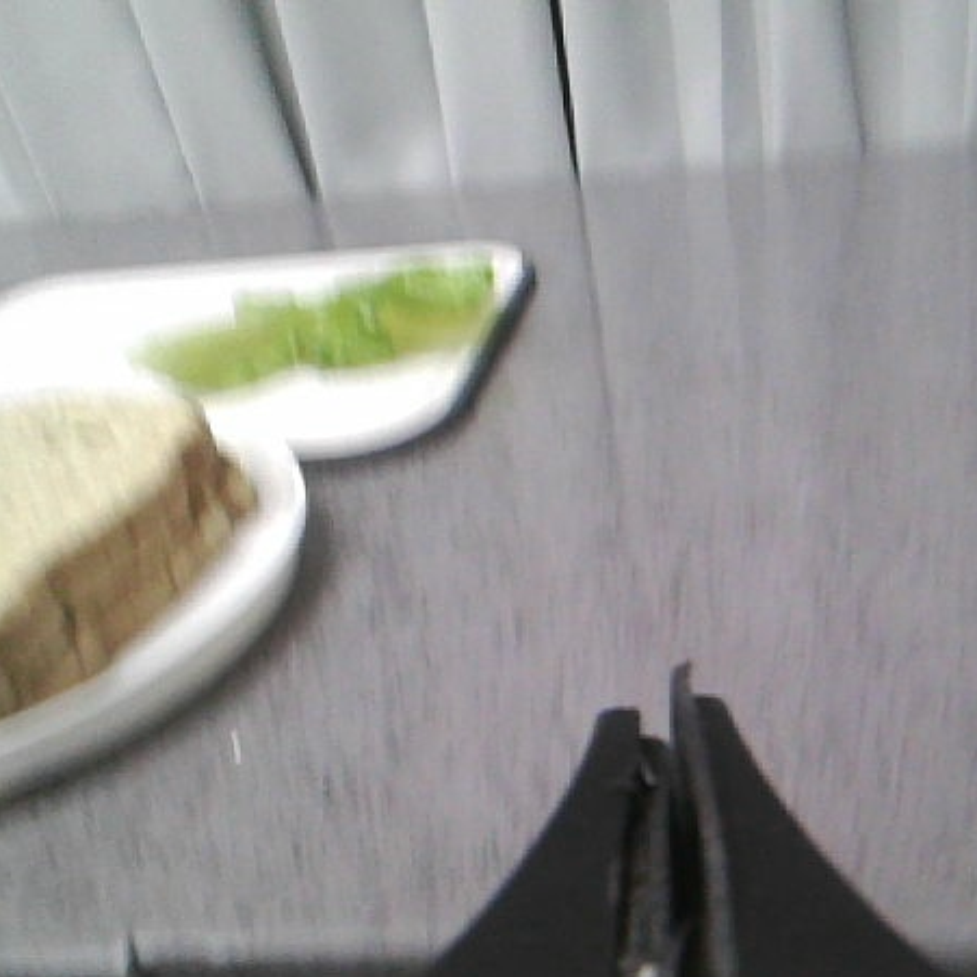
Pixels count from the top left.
Suppose you drive the end effector forward by 8 cm. Would you still come up short of the bread? Yes or no? yes
How far apart sideways are the gripper tips and the bread, and in what direction? left 16.0 cm
